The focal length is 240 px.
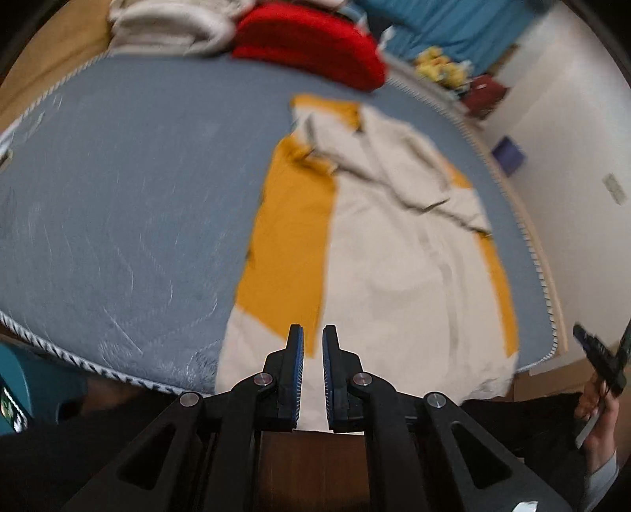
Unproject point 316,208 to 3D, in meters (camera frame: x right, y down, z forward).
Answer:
(0.002, -0.087, 0.356)

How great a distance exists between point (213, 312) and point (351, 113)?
56.3cm

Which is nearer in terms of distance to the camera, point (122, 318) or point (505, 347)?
point (122, 318)

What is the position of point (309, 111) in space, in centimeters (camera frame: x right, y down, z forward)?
(-1.2, -35.2, 46.8)

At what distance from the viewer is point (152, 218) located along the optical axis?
26.2 cm

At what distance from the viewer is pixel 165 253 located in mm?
252

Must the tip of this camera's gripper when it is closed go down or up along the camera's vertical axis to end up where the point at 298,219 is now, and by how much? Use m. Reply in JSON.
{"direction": "up", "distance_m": 0.100}

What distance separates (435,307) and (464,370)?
4.97 inches

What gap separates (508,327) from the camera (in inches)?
16.83

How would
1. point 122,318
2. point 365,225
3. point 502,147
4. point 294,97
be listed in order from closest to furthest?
point 122,318, point 365,225, point 294,97, point 502,147

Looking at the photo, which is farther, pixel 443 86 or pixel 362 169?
pixel 443 86

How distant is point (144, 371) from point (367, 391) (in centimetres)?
23.6

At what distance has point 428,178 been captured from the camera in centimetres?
51.4

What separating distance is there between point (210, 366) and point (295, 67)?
3.001ft

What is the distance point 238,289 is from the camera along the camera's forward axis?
0.878 feet

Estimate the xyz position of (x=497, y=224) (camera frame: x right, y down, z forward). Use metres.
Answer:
(0.666, -0.152, 0.685)

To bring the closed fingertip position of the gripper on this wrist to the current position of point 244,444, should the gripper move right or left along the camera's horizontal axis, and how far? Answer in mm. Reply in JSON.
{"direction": "left", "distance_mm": 19}

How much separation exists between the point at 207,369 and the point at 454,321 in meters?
0.369

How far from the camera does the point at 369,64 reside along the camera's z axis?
60.6 cm

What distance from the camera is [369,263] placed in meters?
0.344

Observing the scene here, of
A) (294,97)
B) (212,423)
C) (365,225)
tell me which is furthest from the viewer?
(294,97)

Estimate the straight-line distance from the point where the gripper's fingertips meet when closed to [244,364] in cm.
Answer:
14.1

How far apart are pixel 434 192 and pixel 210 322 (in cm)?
52.9

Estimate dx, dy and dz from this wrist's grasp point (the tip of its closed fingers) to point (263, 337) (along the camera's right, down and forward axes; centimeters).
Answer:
(-5.5, 4.2, 11.9)

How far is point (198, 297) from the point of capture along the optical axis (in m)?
0.247

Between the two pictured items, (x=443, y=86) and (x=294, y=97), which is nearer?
(x=294, y=97)

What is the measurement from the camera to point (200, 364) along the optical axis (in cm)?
21.6
